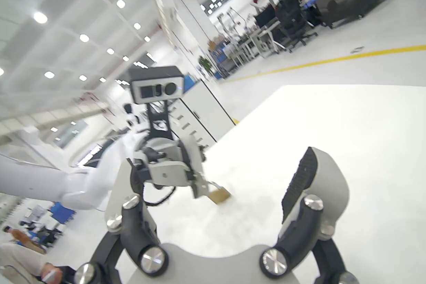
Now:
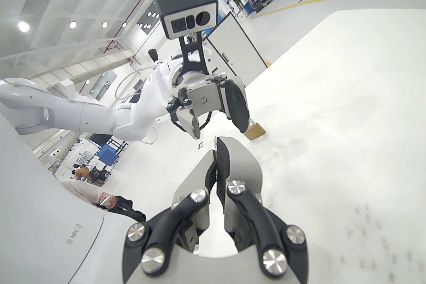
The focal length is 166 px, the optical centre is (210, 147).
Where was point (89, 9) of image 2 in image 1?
[69, 63]
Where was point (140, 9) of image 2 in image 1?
[120, 68]
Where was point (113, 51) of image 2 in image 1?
[87, 102]
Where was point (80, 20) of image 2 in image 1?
[58, 71]
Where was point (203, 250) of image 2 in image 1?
out of view
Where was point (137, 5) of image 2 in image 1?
[117, 64]
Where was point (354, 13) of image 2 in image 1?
[300, 87]
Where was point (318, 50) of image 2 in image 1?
[272, 118]
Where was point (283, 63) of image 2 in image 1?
[244, 127]
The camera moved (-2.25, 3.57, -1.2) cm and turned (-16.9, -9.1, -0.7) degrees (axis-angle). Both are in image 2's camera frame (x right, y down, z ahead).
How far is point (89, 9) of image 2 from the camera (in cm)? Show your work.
Match in image 1: (69, 63)
Lens distortion: too large to triangulate
Depth by eye ≈ 373.4 cm
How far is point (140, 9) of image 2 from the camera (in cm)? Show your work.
Match in image 1: (120, 68)
Lens distortion: too large to triangulate
Depth by eye ≈ 495.7 cm
